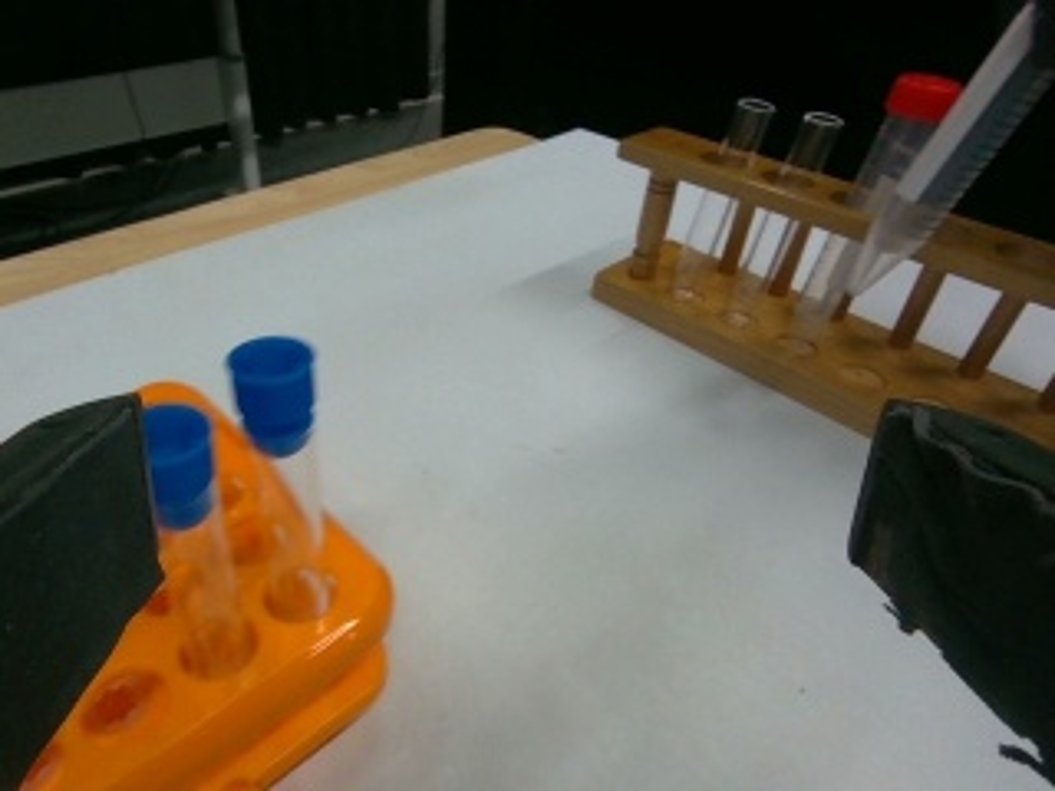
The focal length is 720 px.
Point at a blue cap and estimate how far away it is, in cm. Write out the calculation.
Location: (271, 360)
Edges: (268, 337), (278, 455)
Size in pixels = √((278 - 268)² + (455 - 337)²) = 118 px
Real size ≈ 2.3 cm
Distance = focal length · real size / size in pixels = 720 · 2.3 / 118 = 14.0 cm
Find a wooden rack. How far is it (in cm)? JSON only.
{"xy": [858, 367], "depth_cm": 31.9}
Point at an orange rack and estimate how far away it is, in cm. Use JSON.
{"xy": [166, 730], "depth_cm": 14.9}
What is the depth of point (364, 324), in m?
0.361
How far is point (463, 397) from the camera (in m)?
0.317
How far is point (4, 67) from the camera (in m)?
1.622
